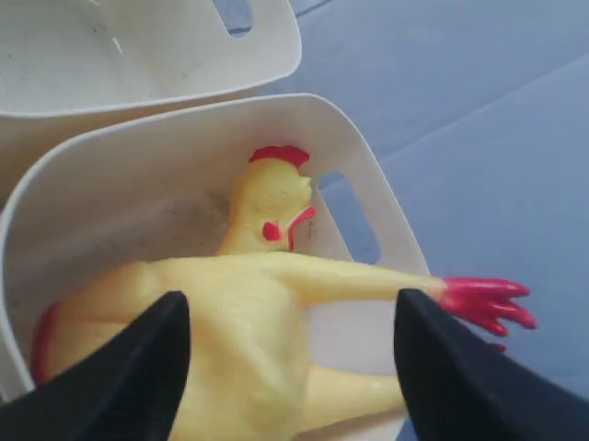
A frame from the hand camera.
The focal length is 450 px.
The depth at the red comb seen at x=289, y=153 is 334 mm.
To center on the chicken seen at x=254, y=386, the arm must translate left.
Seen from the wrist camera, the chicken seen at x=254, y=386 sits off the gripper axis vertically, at 76 mm down.
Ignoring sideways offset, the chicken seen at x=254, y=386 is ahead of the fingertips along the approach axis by 60 mm.
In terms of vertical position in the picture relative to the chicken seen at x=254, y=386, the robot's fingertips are further up.
